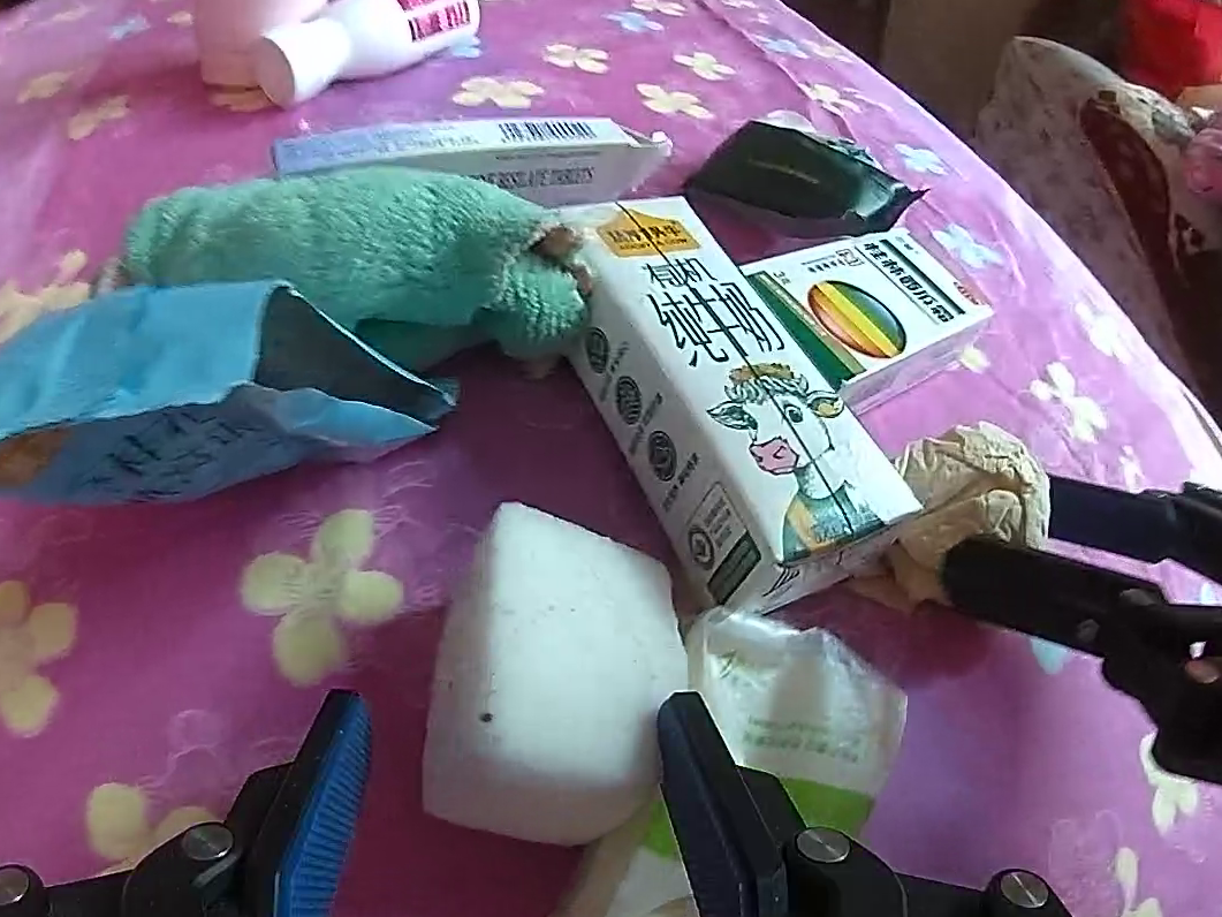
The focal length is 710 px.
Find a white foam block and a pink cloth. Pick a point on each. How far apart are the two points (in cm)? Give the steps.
White foam block: pixel (563, 653), depth ≈ 11.8 cm
Pink cloth: pixel (0, 700), depth ≈ 13.4 cm
Difference across the image ≈ 13.2 cm
Depth difference = 13.4 - 11.8 = 1.6 cm
Distance = √(difference across the image² + depth difference²) = √(13.2² + 1.6²) = 13.3 cm
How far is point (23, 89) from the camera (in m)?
0.291
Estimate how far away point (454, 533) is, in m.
0.169
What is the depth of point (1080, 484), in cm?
15.7
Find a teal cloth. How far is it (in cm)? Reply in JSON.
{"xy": [422, 264], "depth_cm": 14.5}
